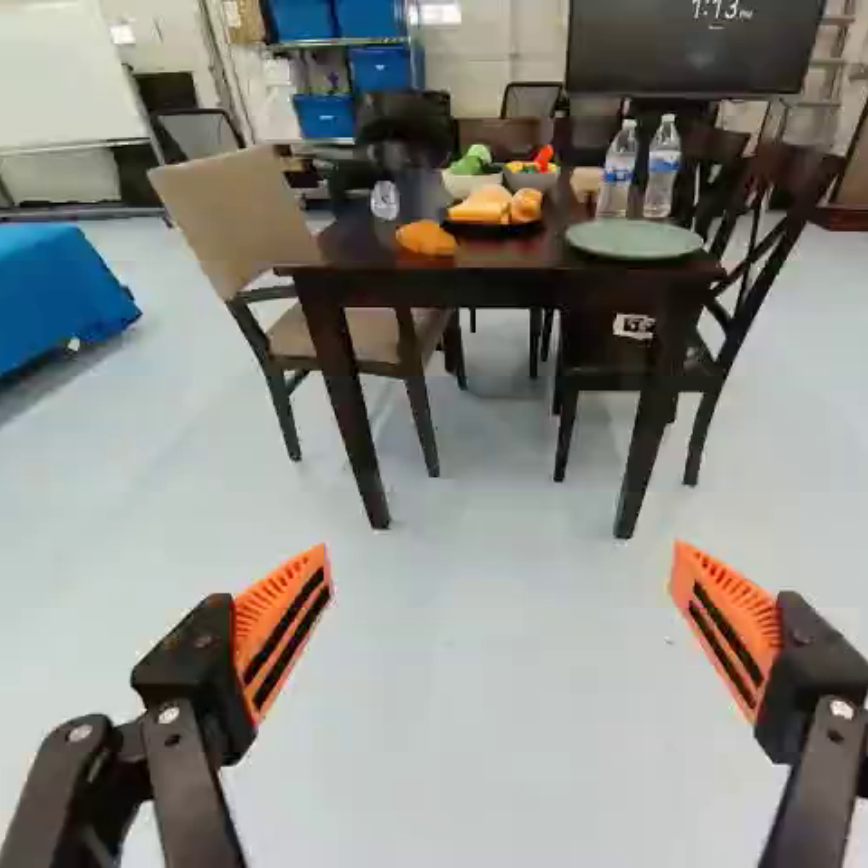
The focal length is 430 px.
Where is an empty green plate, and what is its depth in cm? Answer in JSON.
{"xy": [635, 239], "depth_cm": 82.8}
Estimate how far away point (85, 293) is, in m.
1.94
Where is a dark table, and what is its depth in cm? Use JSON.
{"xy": [521, 286], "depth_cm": 76.1}
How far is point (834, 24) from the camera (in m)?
3.35
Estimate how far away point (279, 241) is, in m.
1.24
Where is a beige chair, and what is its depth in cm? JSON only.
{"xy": [243, 214], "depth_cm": 109.9}
